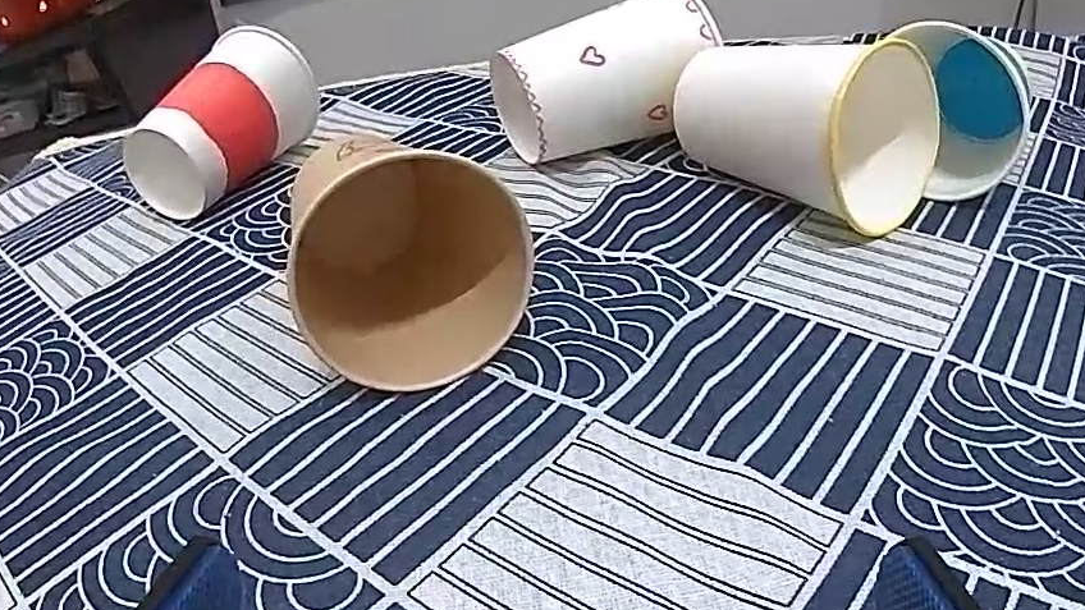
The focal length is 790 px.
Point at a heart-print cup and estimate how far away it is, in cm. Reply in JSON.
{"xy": [595, 82], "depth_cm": 31.7}
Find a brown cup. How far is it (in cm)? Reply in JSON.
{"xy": [411, 256], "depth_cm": 27.5}
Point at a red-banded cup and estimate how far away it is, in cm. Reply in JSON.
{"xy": [247, 100], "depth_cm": 35.1}
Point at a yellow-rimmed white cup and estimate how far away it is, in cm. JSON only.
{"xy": [809, 151], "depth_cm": 25.5}
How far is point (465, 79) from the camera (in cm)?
47.9
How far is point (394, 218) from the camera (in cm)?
26.8
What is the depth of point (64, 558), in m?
0.180
